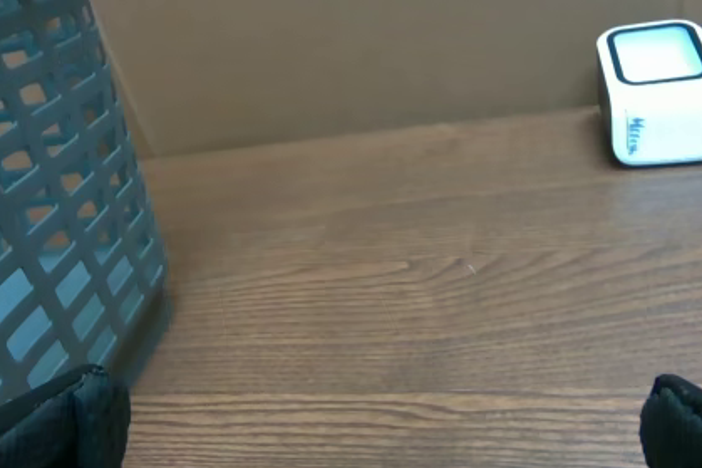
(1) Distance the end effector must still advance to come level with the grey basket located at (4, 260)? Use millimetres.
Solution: 129 mm
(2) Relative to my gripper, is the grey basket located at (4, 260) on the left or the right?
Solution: left
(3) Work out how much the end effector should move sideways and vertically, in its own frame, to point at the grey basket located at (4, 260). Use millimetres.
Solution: 164 mm left / 52 mm down
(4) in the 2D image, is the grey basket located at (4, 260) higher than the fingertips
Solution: yes
